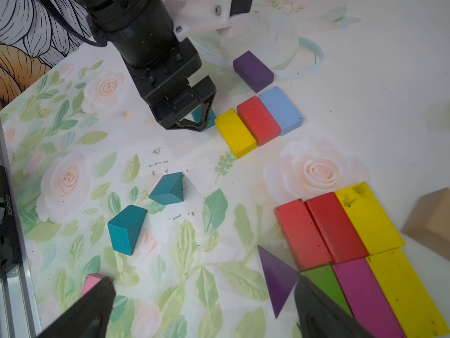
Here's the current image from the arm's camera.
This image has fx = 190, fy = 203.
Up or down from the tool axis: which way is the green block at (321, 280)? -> down
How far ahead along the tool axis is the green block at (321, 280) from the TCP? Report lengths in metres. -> 0.053
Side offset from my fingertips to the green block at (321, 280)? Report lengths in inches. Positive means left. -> -4.2
